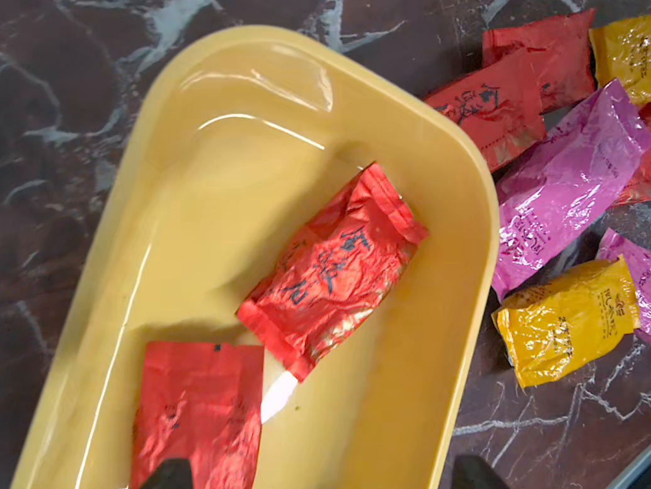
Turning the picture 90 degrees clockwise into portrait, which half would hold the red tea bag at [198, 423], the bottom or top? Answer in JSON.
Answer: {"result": "top"}
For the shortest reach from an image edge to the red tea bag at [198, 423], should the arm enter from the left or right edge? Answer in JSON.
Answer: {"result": "left"}
